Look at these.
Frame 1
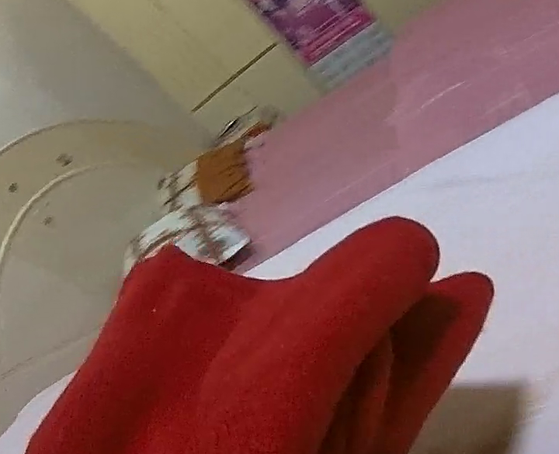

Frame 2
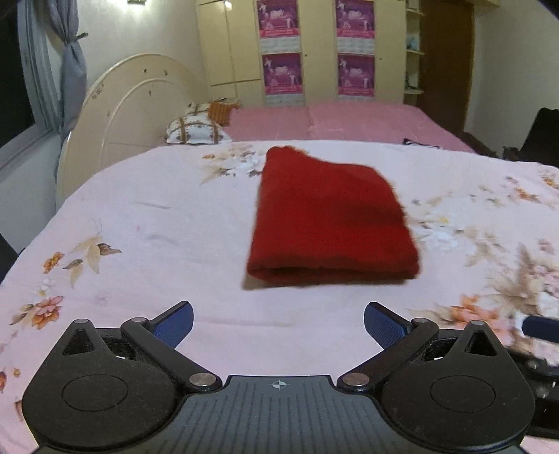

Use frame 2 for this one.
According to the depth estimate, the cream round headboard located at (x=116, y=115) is 1.08 metres from the camera.
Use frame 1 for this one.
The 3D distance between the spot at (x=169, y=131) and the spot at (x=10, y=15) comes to 0.90 metres.
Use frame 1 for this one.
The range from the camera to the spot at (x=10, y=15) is 2.19 metres.
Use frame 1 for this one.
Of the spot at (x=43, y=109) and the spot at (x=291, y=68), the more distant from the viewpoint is the spot at (x=291, y=68).
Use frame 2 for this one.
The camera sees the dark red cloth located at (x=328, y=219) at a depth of 0.33 metres.
